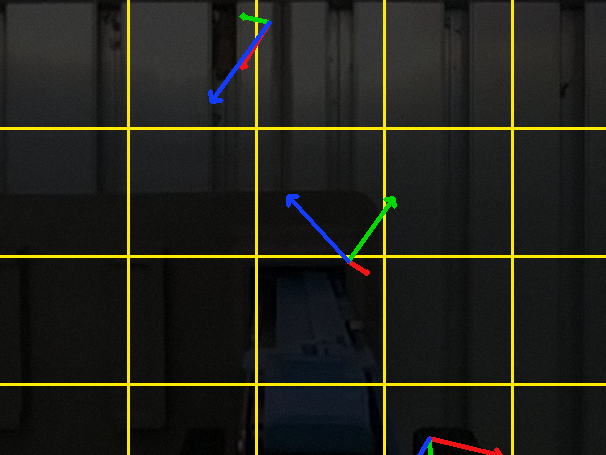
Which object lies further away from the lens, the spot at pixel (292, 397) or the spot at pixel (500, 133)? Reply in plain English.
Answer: The spot at pixel (500, 133) is further away.
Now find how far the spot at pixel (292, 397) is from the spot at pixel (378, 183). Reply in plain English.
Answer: 6.6 inches or so.
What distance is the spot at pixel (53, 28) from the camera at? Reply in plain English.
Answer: The camera is 11.0 inches from the spot at pixel (53, 28).
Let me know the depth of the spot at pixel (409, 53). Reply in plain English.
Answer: The spot at pixel (409, 53) sits about 11.2 inches away.
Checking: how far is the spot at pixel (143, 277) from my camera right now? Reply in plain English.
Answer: Somewhere near 10.7 inches.
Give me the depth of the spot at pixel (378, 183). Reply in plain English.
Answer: 11.4 inches from the camera.
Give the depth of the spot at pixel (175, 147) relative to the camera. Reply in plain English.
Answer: The spot at pixel (175, 147) sits about 11.2 inches away.
